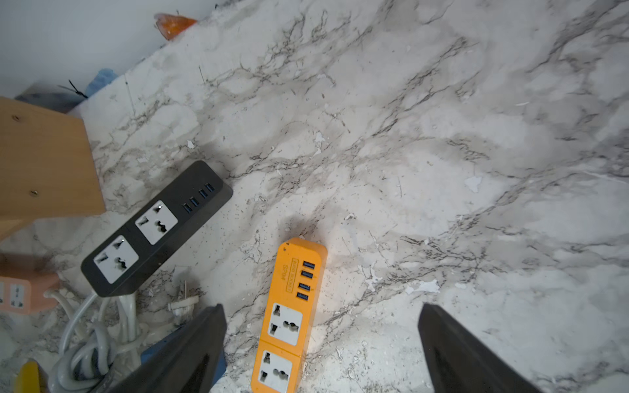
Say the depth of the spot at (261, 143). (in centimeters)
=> About 27.6 centimeters.
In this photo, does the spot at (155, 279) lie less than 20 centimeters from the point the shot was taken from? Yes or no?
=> no
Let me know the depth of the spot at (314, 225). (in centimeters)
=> Maybe 25.8 centimeters.
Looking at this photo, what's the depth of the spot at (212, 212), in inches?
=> Maybe 10.6 inches.
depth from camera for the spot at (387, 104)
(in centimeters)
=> Its depth is about 24.1 centimeters.
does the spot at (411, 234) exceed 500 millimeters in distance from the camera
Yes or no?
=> no
